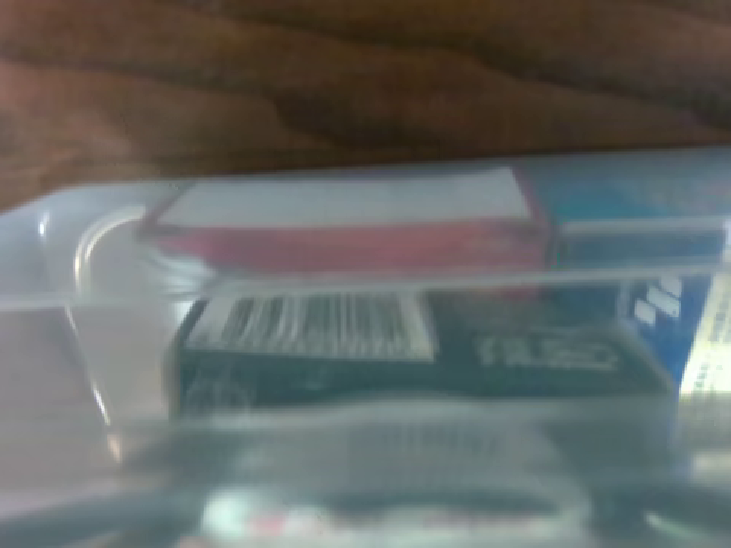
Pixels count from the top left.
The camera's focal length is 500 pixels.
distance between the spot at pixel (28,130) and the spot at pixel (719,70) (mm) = 149
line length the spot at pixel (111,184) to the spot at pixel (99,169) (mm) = 4
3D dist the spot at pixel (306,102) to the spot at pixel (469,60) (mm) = 35
